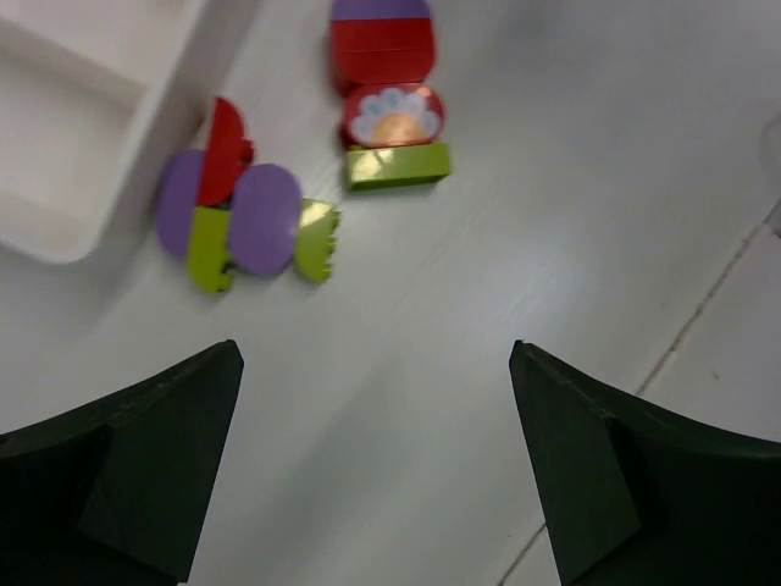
(1) For the longest reach from an image edge to the white tray @ <110, 82>, should the arm enter from the right or left edge?
Solution: Right
(2) Someone sees this photo directly on a screen. Which half, right or left, should they look at to find the purple lego @ <266, 194>?
Solution: Left
(3) Were the purple lego @ <266, 194> exchanged with an item placed at the very middle of the picture, in which direction, right or left, would the item be carried?
Solution: Left
